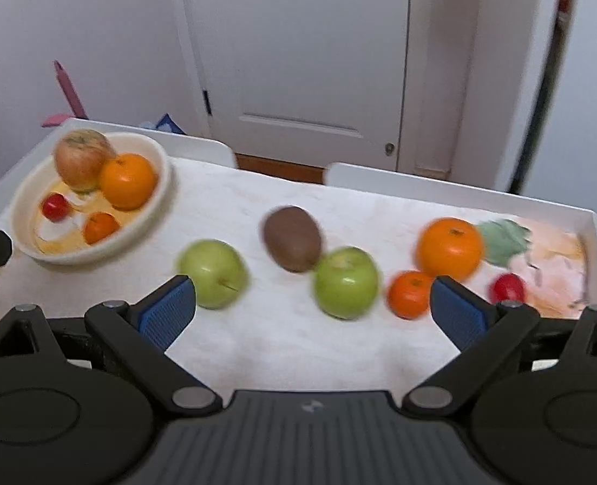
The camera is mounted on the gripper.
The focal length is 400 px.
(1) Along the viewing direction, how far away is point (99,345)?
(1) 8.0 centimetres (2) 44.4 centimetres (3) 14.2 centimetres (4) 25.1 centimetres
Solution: 1
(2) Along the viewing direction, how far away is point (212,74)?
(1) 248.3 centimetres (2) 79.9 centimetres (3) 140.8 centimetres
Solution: 3
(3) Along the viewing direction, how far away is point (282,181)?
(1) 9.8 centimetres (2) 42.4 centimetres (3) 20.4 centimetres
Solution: 2
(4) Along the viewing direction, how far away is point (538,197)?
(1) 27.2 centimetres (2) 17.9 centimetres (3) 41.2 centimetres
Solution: 3
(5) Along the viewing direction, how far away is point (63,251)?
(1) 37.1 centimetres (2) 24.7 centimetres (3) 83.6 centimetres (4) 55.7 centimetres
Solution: 1
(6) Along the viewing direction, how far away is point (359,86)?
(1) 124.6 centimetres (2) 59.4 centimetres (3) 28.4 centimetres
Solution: 1
